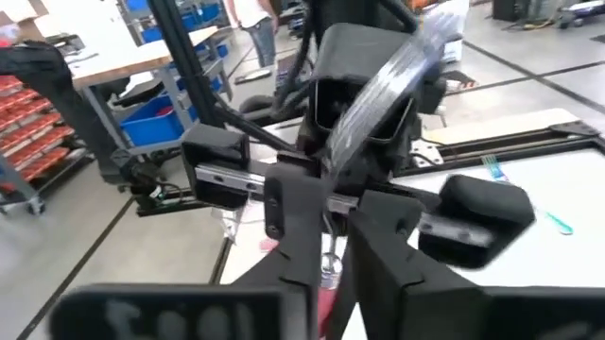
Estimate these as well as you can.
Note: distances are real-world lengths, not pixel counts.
Operator: What's the distance between the spot at pixel [377, 161] and the spot at pixel [9, 136]? Round it.
Robot: 355 centimeters
Operator: Given the spot at pixel [587, 280] and the spot at pixel [377, 161], return the one closer to the camera.
Robot: the spot at pixel [377, 161]
Operator: Determine whether the spot at pixel [514, 124] or the spot at pixel [9, 136] is closer to the camera.
Robot: the spot at pixel [514, 124]
Operator: Using depth, how far is the spot at pixel [514, 124] from the spot at pixel [494, 163]? Round it.
Robot: 17 centimeters
Operator: What's the difference between how far the spot at pixel [466, 100] is and how far the spot at pixel [494, 163] is from the camera? Round it.
Robot: 216 centimeters
Operator: What's the z-distance of the spot at pixel [108, 117] from the camera? Round it.
Robot: 222 centimeters
Operator: How far apart are the spot at pixel [108, 117] and the spot at pixel [466, 100] in real space, point to point? Round it.
Robot: 296 centimeters
